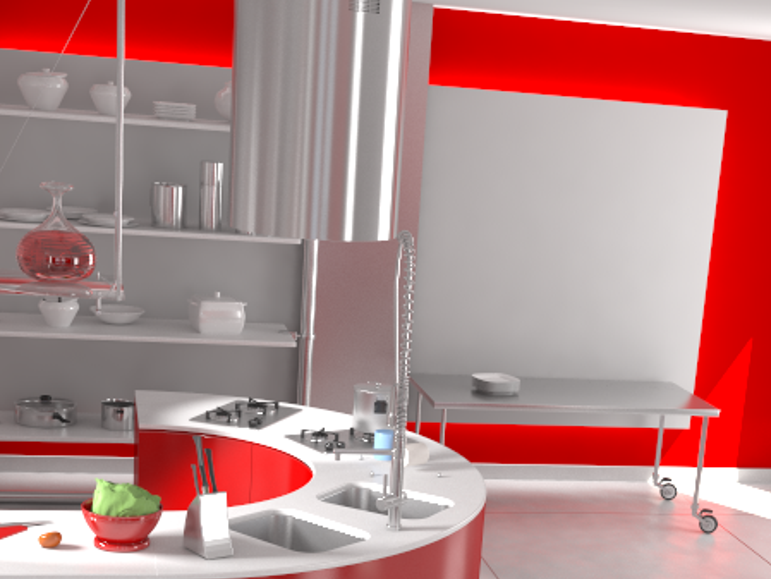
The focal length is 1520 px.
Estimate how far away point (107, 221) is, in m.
7.32
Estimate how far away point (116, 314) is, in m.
7.62
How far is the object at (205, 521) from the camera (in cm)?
440.6
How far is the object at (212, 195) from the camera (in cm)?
743.2
